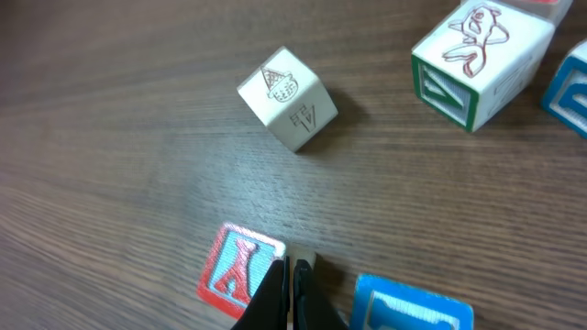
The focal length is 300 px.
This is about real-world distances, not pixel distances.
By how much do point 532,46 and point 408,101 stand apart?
49 mm

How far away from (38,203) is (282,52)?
236 mm

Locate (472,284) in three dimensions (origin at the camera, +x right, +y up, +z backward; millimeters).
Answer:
(62, -41, -100)

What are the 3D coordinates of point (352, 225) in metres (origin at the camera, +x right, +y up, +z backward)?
(0.026, -0.026, -0.125)

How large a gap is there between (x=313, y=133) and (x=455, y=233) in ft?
0.24

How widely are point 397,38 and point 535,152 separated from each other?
8.0 cm

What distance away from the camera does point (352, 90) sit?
0.15 meters

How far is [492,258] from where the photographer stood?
10.1cm

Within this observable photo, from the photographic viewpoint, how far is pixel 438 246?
109 mm

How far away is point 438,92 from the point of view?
11.3cm

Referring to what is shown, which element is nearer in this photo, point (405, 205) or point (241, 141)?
point (405, 205)

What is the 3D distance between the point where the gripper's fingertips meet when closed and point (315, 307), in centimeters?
3.3

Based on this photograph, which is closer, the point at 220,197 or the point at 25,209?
the point at 220,197

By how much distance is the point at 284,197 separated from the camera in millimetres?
143

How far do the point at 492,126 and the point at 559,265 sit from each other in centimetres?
5.2

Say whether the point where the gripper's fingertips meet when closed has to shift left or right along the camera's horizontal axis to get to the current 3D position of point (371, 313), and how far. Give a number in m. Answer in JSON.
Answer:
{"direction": "right", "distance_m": 0.023}

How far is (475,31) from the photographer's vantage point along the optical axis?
3.95 inches

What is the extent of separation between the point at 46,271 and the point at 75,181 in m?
0.07

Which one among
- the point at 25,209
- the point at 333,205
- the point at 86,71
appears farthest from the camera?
the point at 86,71

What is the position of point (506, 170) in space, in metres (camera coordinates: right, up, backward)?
(0.079, -0.002, -0.108)

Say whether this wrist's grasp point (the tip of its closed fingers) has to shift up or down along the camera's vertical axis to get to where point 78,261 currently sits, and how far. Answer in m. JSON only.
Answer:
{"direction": "down", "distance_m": 0.028}

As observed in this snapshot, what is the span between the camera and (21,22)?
0.44m

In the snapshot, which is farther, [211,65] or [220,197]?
[211,65]

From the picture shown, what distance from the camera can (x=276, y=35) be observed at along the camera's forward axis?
188mm

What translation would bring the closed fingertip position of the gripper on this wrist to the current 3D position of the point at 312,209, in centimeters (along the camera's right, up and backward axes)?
(1.0, 1.5, -4.0)

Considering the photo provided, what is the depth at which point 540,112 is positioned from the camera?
0.361ft

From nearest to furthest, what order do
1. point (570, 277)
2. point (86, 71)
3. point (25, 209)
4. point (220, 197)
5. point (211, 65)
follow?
point (570, 277) < point (220, 197) < point (211, 65) < point (25, 209) < point (86, 71)
